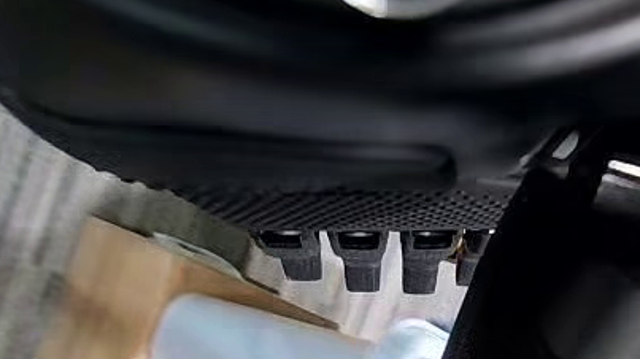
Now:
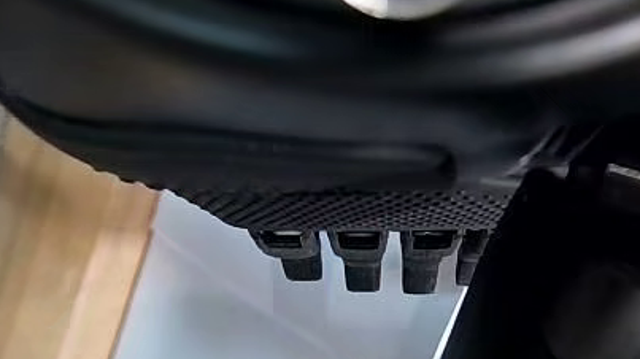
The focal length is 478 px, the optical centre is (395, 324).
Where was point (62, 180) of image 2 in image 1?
[112, 301]
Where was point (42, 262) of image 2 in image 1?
out of view
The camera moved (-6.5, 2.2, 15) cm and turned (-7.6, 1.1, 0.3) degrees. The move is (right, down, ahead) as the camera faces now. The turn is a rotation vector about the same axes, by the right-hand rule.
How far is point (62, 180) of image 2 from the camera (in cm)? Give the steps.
In image 1: (112, 301)
Lens distortion: small
Corrected for the turn = (112, 301) rotated by (7.6, -1.1, -0.3) degrees = (95, 238)
Parallax in y = 238 - 180 = 58 px
Pixels from centre = 238 - 324 = -86 px
Depth = (focal length * move down - pixels from centre * move ahead) / parallax = (478 * 2.2 - (-86) * 15) / 58 = (1051.6 - (-1290)) / 58 = 2341.6 / 58 = 40.4 cm
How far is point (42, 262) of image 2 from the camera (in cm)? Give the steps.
In image 1: out of view, so can't triangulate
Depth ≈ 41.3 cm
